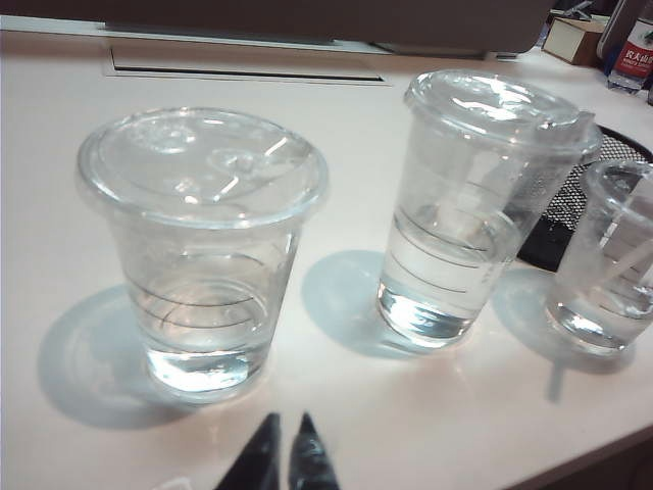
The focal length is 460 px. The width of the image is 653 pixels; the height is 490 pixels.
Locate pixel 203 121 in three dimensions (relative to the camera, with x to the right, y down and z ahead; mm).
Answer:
(-57, -54, 203)

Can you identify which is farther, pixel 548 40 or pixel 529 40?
pixel 548 40

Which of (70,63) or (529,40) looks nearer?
(70,63)

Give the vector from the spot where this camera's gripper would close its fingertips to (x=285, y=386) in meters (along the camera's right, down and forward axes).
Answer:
(-0.018, 0.039, 0.159)

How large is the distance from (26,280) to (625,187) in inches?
14.48

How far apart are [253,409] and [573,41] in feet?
3.785

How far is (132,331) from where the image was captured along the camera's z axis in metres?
0.265

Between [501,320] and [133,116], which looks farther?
[501,320]

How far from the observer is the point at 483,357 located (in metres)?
0.296

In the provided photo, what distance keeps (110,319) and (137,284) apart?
0.322 ft

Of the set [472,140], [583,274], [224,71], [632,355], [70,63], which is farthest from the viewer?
[224,71]

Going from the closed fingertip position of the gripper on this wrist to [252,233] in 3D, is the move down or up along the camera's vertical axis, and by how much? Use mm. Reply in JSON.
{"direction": "up", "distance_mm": 43}

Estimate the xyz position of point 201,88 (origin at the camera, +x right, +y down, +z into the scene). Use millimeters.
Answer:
(-164, -193, 570)

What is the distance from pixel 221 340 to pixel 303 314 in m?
0.093

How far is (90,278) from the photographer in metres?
0.292

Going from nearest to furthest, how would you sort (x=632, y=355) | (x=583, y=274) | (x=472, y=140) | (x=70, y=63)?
(x=472, y=140)
(x=583, y=274)
(x=632, y=355)
(x=70, y=63)

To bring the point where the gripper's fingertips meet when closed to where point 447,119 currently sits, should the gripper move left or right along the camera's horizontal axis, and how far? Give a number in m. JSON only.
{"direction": "right", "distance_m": 0.060}

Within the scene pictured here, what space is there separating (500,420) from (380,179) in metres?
0.267

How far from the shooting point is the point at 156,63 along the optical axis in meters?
0.611

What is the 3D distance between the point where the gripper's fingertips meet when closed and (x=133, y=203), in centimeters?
10.0

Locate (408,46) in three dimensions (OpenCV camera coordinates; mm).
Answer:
(136, -369, 860)

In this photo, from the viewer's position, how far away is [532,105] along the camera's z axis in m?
0.234

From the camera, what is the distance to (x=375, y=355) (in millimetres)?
281

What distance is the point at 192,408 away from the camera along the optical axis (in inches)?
9.24

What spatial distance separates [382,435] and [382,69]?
2.157ft

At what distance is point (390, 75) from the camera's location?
29.72 inches

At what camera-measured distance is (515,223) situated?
0.233 m
